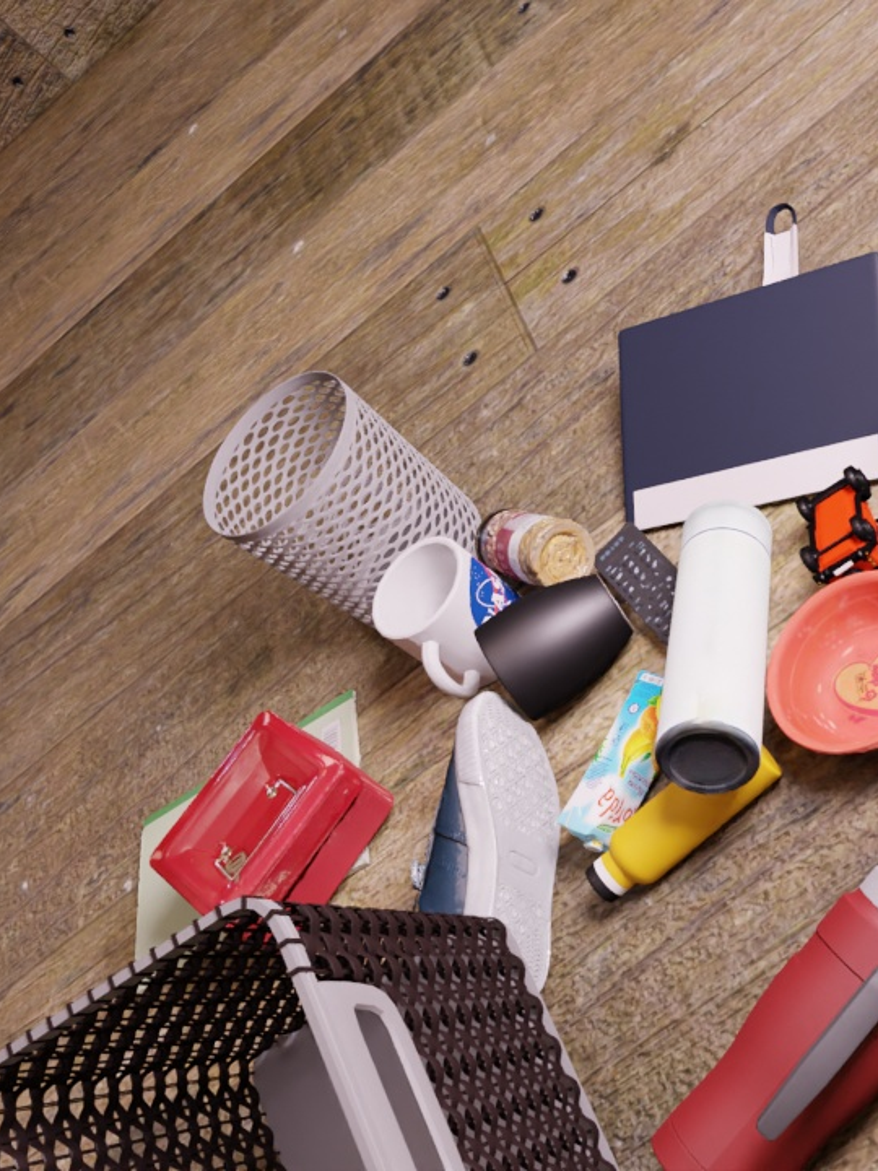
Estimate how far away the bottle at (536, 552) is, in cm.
118.3
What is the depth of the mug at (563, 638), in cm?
112.7
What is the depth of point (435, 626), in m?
1.13
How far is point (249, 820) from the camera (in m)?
1.13
